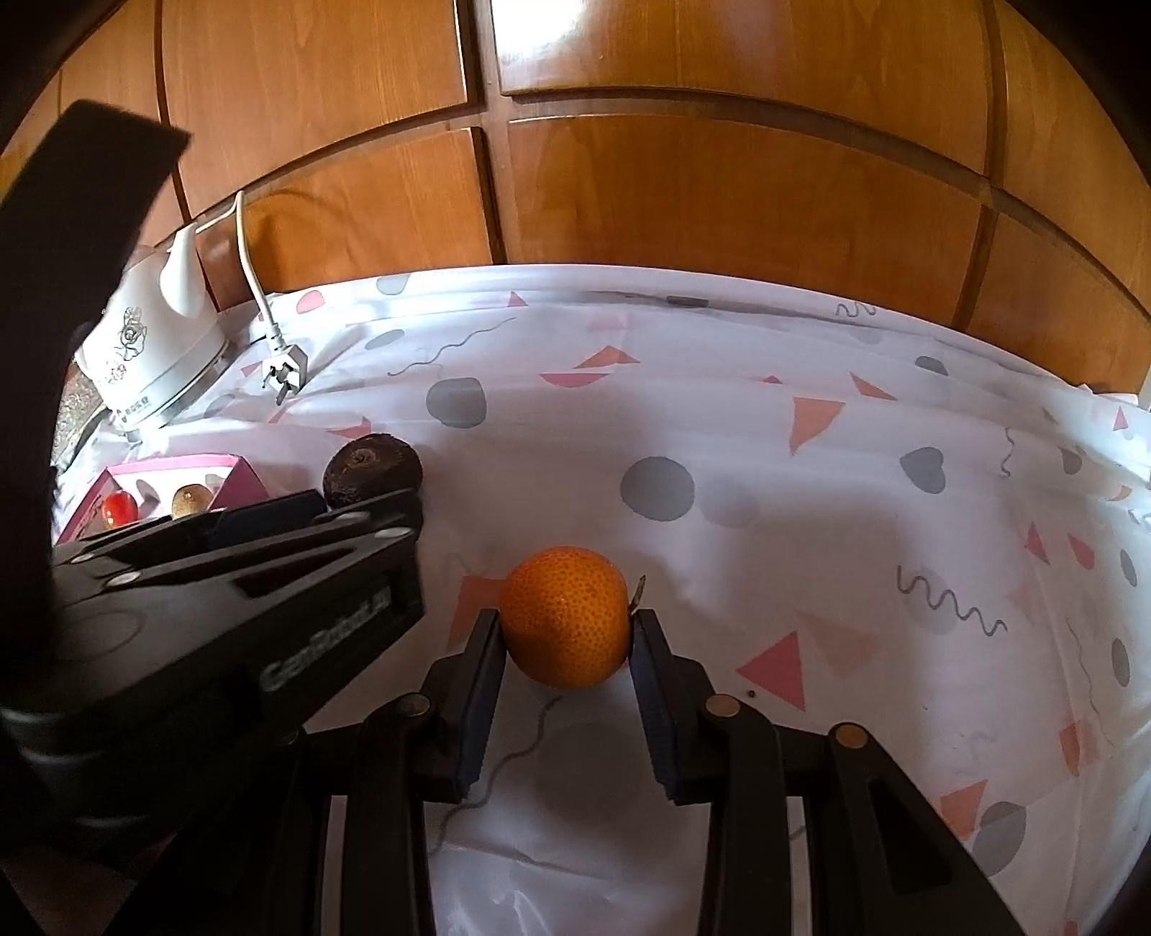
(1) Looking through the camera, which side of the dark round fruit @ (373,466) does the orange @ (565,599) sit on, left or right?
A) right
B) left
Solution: A
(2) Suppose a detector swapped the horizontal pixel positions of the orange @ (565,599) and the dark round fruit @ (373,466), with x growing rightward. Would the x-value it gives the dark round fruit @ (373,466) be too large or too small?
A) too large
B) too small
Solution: A
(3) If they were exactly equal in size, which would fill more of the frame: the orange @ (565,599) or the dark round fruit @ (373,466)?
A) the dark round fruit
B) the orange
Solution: B
